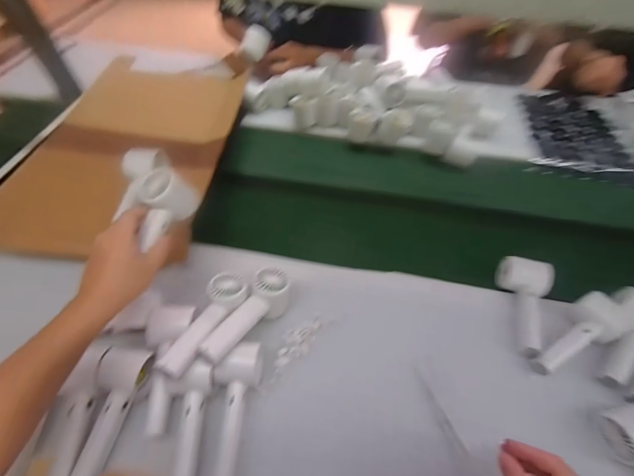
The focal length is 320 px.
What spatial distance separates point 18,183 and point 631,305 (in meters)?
1.04

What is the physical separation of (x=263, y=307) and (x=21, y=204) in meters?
0.55

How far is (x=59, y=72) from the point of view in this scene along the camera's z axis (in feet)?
2.47

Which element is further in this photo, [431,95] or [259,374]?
[431,95]

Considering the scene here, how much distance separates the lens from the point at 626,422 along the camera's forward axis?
1.310 feet

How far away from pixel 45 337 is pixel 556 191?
94.0 centimetres

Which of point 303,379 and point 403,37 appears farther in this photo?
point 403,37

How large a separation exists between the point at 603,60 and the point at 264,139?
84.4 centimetres

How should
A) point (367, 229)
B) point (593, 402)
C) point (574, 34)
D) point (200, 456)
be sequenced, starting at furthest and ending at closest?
1. point (574, 34)
2. point (367, 229)
3. point (593, 402)
4. point (200, 456)

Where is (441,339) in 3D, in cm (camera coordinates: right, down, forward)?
(21.5, 17.6, 56.1)

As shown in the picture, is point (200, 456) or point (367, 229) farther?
point (367, 229)

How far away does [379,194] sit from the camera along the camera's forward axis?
81.9 centimetres

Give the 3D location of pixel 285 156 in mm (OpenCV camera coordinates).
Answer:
(-85, -218, 836)

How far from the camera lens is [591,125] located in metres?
0.76

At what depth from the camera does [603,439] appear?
16.72 inches

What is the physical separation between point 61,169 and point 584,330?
980mm

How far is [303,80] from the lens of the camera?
2.432 feet

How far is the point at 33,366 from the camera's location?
0.967 ft

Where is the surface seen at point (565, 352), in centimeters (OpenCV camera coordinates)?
(35.9, 16.5, 47.5)

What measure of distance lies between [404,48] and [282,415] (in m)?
1.23

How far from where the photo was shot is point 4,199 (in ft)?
1.88

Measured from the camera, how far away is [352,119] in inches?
28.13

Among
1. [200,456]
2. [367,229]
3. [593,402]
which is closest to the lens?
[200,456]
